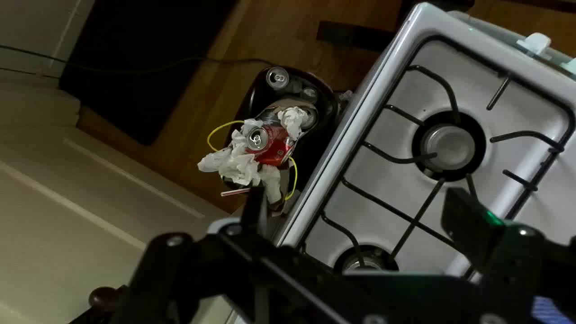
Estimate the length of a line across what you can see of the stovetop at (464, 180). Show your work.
True size ≈ 31.2 cm
Opposite edges: (347, 118), (553, 227)
Apparent size = √((553 - 347)² + (227 - 118)²) = 233 px
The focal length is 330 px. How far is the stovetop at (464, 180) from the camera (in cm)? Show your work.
Distance from the camera = focal length × true size / apparent size = 330 × 31.2 / 233 = 44.2 cm
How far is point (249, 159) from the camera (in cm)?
72.5
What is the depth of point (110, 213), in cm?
100.6
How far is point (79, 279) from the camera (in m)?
0.708
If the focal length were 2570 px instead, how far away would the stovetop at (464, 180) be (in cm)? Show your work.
Distance from the camera = focal length × true size / apparent size = 2570 × 31.2 / 233 = 344.1 cm
